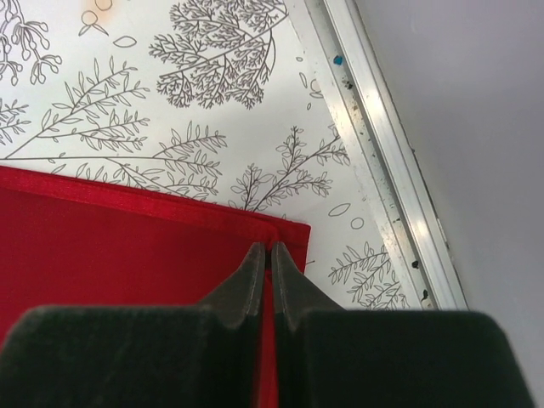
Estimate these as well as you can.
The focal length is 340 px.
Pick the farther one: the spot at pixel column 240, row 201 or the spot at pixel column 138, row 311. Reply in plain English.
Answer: Comparing the spot at pixel column 138, row 311 and the spot at pixel column 240, row 201, the more distant object is the spot at pixel column 240, row 201.
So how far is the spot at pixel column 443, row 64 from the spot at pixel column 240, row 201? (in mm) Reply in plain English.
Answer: The Euclidean distance from the spot at pixel column 443, row 64 to the spot at pixel column 240, row 201 measures 104 millimetres.
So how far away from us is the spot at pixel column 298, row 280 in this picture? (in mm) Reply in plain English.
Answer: From the lens, the spot at pixel column 298, row 280 is about 99 millimetres away.
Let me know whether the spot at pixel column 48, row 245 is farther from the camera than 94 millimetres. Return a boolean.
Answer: true
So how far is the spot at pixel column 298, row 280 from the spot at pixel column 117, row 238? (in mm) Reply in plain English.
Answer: The 3D distance between the spot at pixel column 298, row 280 and the spot at pixel column 117, row 238 comes to 92 millimetres.
